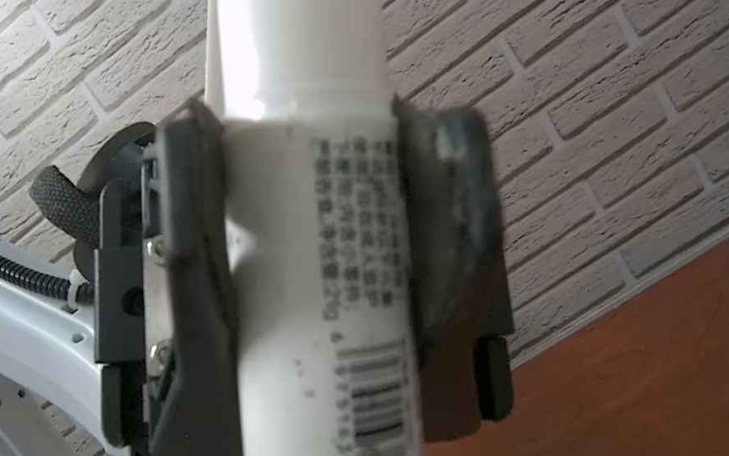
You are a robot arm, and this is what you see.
Who is nearer to the camera, the spot at (527, 244) or the spot at (128, 386)?
Answer: The spot at (128, 386)
delta depth the spot at (714, 215) vs the spot at (354, 20) (centimetres)? Roughly is fine. Say it as you would aloud.
Answer: Sixty-five centimetres
Camera distance of the spot at (97, 129) (centimetres)? Roughly is fine. Say it as you would aloud.
Answer: Sixty-two centimetres
depth from camera for the spot at (597, 54)
Give it in centimetres. Roughly is fine. Say it as you would aloud.
Answer: Sixty-seven centimetres
